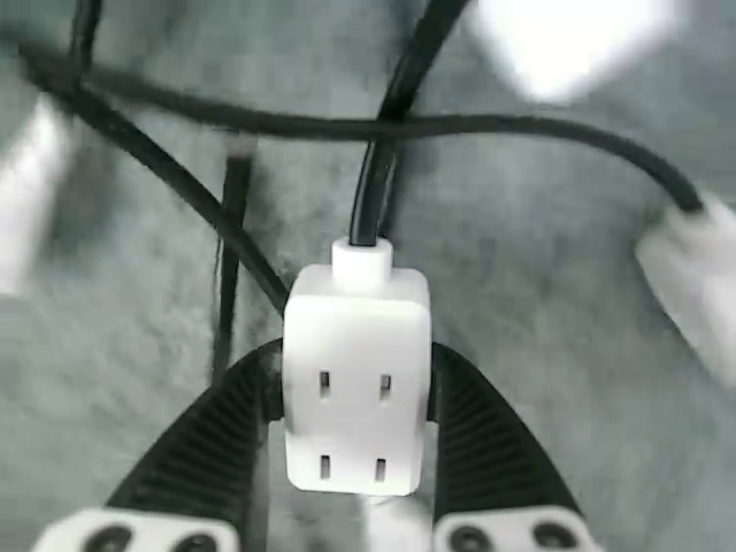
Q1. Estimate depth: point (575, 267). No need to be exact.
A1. The camera is 6 inches from point (575, 267).

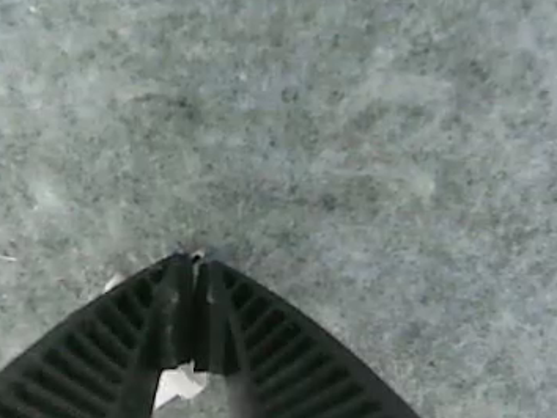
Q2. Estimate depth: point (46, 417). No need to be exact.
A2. The camera is 4 inches from point (46, 417).

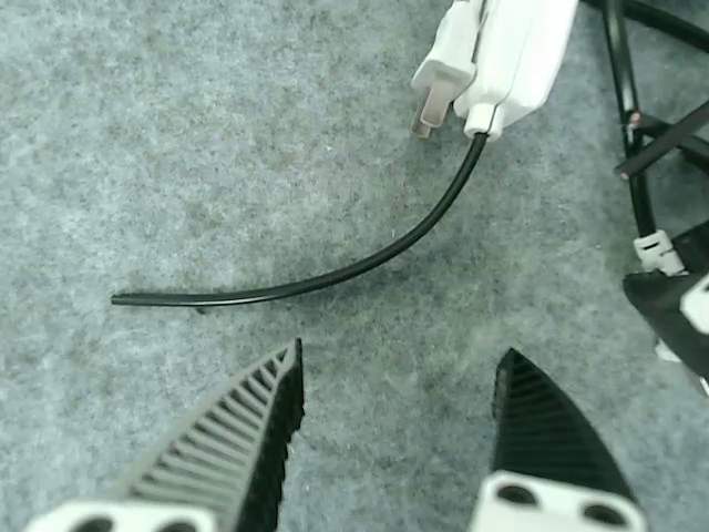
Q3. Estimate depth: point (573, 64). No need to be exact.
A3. The camera is 6 inches from point (573, 64).

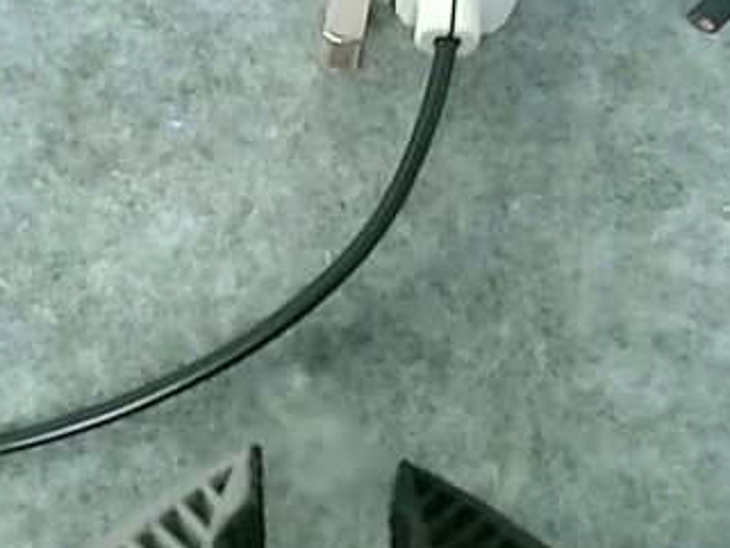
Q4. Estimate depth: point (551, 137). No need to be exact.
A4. The camera is 6 inches from point (551, 137).

